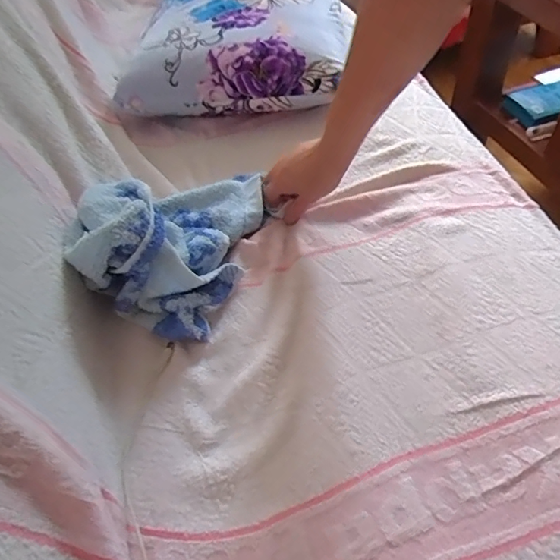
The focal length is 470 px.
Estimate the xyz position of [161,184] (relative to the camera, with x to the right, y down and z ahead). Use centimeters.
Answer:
(-15.7, -12.7, 61.9)

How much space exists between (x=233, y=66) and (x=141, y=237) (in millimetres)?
359

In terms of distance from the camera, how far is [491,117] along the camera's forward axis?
3.532 ft

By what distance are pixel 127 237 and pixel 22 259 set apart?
83mm

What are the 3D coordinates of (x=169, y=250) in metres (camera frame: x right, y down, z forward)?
(-0.104, -0.028, 0.442)

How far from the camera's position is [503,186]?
58.9 cm

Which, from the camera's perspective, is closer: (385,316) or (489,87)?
(385,316)

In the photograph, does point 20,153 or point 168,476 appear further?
point 20,153

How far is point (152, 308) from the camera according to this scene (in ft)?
1.540

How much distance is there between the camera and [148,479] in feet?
1.258

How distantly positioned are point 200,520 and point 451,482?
0.650ft

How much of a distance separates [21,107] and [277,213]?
0.980 ft

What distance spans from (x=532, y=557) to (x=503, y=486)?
4.8 centimetres

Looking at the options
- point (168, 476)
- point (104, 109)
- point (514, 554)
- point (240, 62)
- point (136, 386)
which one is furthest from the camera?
point (104, 109)

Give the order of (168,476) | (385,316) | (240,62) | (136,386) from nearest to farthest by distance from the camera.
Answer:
(168,476), (136,386), (385,316), (240,62)

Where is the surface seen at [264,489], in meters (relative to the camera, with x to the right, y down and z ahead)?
(-0.012, 0.166, 0.373)

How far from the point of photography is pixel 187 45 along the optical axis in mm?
689

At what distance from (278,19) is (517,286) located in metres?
0.536

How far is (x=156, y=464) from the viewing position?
39.1 cm

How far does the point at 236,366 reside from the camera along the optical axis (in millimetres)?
445

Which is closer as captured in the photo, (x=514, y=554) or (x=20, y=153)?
(x=514, y=554)

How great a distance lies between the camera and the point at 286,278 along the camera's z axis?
51.4 centimetres

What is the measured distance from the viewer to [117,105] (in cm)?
68.9
